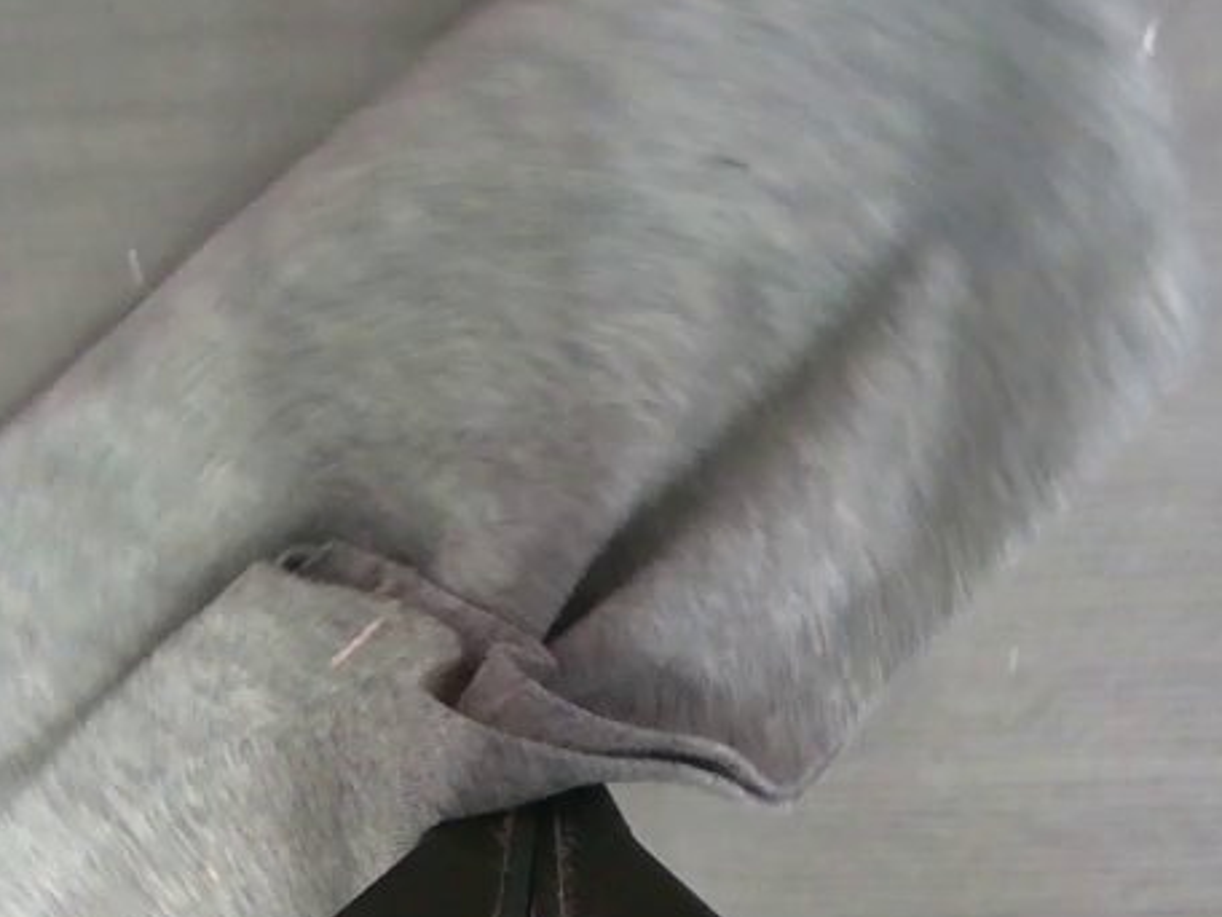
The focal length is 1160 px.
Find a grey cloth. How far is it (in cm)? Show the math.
Pixel: (499, 508)
Edge pixels: (168, 279), (627, 777)
Apparent size = √((627 - 168)² + (777 - 279)²) = 677 px
True size ≈ 7.9 cm
Depth = focal length × true size / apparent size = 1160 × 7.9 / 677 = 13.5 cm
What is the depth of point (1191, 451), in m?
0.140
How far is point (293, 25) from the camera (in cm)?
12.2
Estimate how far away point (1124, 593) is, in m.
0.147
